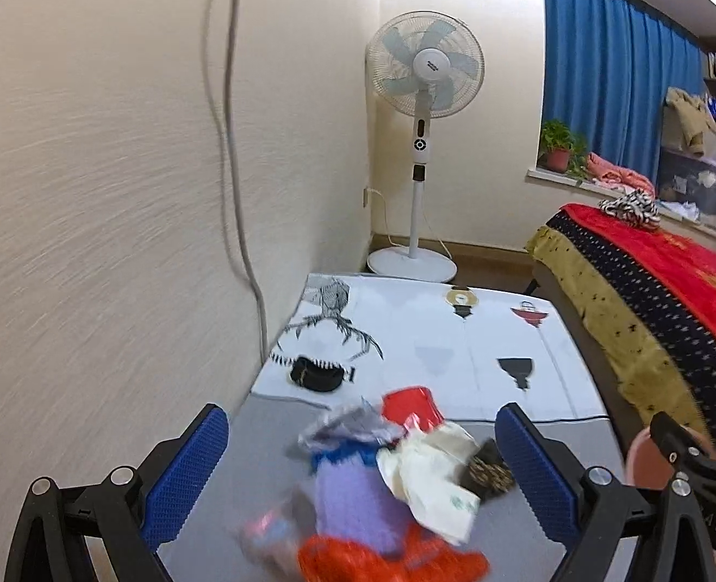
Is the spot at pixel 527,49 at a shallower depth than the spot at pixel 261,42? Return a boolean.
=> false
From the camera, how far is the spot at pixel 159,265? Round it.
=> About 22 centimeters.
What distance is the spot at pixel 413,388 from the camera at? Round it.
=> Depth: 37 centimeters.
Given the spot at pixel 225,310 and the spot at pixel 412,41, return the one farther from the camera.
=> The spot at pixel 412,41 is the farther one.
Please tell me the depth of the spot at pixel 309,73 as seen from the camera. Round it.
=> Maybe 48 centimeters.
How far would I have to move to get from the spot at pixel 159,265 to the spot at pixel 527,49 in a straight line? Round it.
=> I get 169 centimeters.
